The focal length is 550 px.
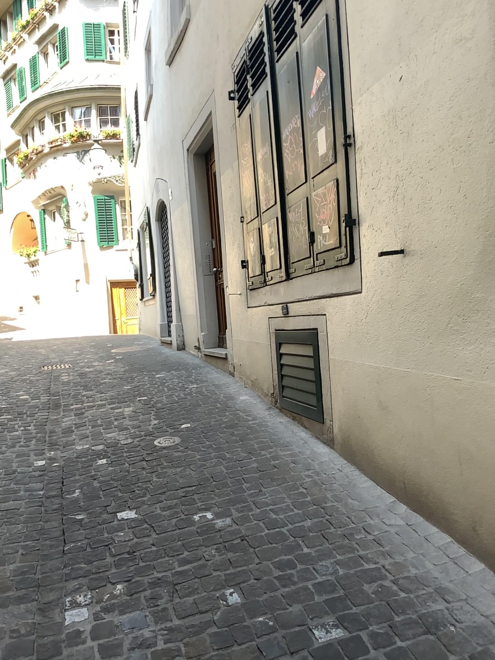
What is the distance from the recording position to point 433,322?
2.38 m

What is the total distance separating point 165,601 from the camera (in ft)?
6.99

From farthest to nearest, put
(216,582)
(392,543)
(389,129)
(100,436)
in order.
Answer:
(100,436) > (389,129) > (392,543) > (216,582)

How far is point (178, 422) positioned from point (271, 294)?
127cm

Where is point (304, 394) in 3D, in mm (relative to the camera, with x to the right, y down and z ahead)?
(402, 479, 3975)

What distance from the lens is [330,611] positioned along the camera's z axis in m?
2.00

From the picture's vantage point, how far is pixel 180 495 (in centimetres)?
303

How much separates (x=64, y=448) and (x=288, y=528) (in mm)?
1981

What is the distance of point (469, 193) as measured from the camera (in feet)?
6.78

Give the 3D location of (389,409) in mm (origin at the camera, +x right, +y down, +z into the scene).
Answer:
(717, 417, 2803)

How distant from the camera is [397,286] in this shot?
2631 mm

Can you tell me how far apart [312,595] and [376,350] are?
1.27 meters

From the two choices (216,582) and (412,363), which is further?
(412,363)

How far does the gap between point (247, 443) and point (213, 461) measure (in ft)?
1.19

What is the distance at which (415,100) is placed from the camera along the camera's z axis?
235 centimetres

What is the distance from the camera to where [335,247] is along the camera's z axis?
327 cm

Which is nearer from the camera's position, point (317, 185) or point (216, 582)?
point (216, 582)

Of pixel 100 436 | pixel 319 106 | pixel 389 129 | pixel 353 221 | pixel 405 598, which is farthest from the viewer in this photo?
pixel 100 436

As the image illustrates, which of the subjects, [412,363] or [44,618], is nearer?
[44,618]

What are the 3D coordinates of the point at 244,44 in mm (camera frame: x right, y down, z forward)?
(-31, -2436, 4719)

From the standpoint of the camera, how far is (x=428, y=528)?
251cm

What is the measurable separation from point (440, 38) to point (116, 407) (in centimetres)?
384

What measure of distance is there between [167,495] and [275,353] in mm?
1707
